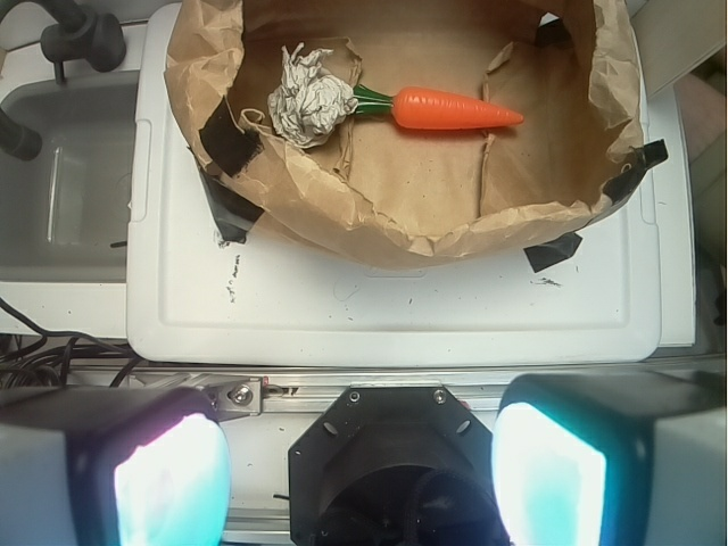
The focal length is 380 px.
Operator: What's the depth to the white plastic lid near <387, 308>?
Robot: 11.0 inches.
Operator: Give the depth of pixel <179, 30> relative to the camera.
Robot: 7.5 inches.
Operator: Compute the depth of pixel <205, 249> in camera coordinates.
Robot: 11.2 inches.
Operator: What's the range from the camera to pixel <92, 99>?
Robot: 12.3 inches.
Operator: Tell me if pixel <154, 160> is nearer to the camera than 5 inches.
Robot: No.
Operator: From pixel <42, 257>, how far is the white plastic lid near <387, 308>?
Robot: 11.7 inches.
